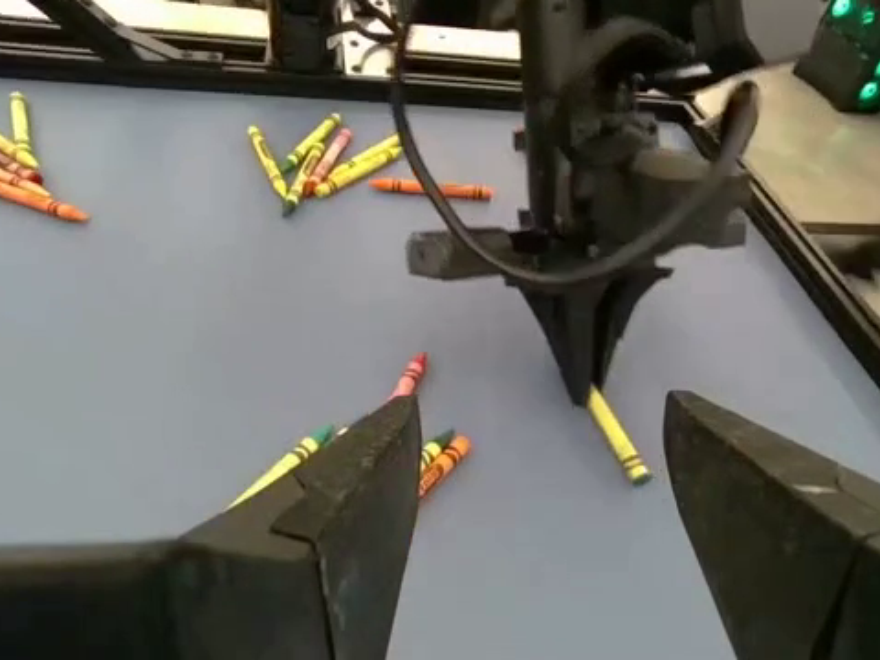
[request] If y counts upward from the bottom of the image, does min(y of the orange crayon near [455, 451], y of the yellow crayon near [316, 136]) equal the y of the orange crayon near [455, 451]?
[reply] yes
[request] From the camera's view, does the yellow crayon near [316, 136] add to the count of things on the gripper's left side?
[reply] yes
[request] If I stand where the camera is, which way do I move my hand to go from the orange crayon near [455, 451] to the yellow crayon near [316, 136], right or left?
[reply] left
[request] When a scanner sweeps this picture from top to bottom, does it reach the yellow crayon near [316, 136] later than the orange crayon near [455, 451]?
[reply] no
